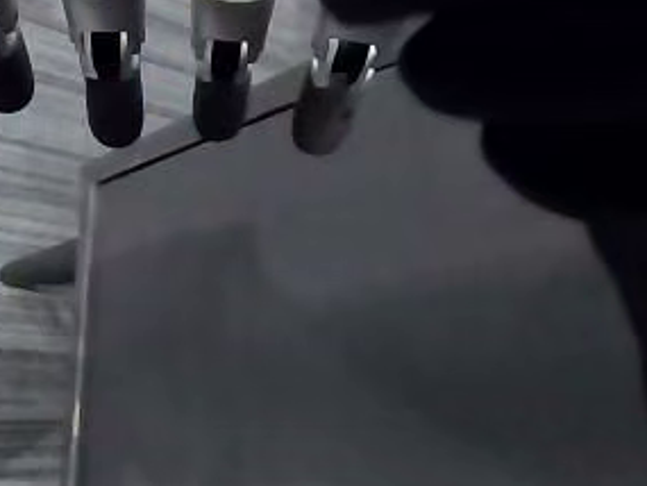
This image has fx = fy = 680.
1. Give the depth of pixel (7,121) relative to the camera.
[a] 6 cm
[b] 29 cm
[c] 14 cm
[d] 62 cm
d
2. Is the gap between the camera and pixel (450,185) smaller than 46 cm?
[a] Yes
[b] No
a
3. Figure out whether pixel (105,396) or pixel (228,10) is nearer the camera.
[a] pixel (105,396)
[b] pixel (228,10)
b
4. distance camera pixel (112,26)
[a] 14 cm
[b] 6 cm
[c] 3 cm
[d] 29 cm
a
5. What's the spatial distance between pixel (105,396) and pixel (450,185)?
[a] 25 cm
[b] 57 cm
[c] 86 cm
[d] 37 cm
a
